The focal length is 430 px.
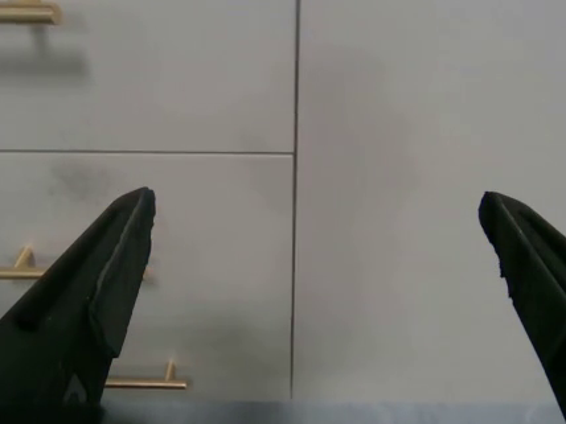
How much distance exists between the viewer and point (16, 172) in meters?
0.364

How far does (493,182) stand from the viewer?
390 mm

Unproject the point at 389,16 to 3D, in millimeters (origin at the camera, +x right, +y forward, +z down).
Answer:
(70, 282, -129)

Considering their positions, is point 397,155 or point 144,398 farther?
point 144,398

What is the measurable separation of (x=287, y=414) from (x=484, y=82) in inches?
23.59

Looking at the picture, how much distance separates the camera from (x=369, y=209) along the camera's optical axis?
0.416 metres

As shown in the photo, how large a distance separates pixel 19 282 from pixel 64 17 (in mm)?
316

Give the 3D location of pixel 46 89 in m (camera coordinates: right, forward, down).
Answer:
(-0.170, 0.312, -0.088)

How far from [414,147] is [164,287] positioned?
30.6 centimetres

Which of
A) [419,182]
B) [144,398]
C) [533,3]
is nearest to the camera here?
[533,3]

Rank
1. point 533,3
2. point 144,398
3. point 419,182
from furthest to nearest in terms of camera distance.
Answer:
point 144,398 → point 419,182 → point 533,3

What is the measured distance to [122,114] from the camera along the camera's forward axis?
33.0cm

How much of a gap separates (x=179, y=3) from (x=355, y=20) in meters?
0.113

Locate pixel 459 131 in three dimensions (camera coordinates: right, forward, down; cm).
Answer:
(14.4, 35.0, -6.6)

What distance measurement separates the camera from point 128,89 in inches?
12.42

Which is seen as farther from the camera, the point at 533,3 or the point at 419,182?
the point at 419,182

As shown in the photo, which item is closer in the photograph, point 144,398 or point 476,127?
point 476,127

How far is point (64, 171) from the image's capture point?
366 millimetres

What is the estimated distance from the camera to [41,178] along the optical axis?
37.1 cm

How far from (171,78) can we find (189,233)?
0.166 metres

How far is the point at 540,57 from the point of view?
303 mm

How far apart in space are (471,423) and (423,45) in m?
0.641

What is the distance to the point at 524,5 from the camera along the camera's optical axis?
0.907 ft
